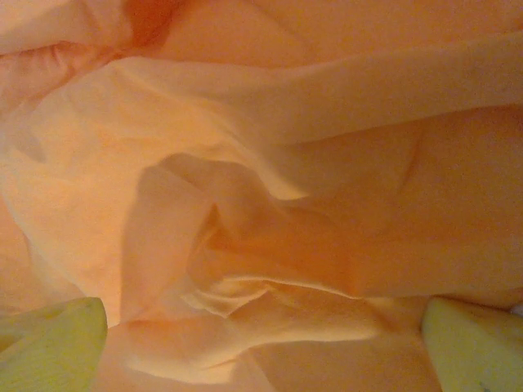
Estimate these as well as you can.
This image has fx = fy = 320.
the orange cloth at pixel <319, 208> side relative to gripper (left/right): right
wrist cam up-down from the gripper axis to the orange cloth at pixel <319, 208>: up 2.9 cm
